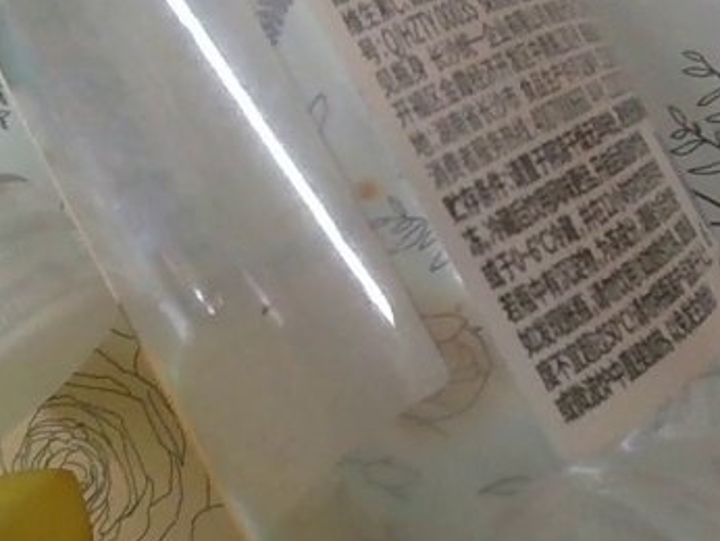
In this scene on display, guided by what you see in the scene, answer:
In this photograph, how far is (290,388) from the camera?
119 millimetres

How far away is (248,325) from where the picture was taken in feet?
0.389

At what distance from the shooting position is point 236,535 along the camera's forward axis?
0.422 feet

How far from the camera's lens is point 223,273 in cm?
11.7

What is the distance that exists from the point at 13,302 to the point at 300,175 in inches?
1.65

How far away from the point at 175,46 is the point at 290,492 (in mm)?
66

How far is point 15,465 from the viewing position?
0.135 m

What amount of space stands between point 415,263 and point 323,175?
1.8 cm

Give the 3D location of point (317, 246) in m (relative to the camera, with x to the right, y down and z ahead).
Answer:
(-0.006, -0.004, 0.115)

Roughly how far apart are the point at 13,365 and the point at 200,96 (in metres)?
0.045

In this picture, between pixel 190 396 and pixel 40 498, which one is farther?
pixel 190 396

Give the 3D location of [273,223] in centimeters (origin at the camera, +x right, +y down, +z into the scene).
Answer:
(-1.2, -0.7, 11.5)

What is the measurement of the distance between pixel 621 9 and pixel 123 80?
71 millimetres

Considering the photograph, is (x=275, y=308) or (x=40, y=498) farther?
(x=275, y=308)

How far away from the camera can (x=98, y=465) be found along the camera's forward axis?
0.132 meters

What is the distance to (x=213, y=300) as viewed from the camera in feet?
0.389

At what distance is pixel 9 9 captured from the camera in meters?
0.118

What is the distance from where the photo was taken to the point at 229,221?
116 mm

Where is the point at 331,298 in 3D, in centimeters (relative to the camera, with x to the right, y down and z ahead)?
(-0.4, 0.4, 11.6)

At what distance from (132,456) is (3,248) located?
0.051m
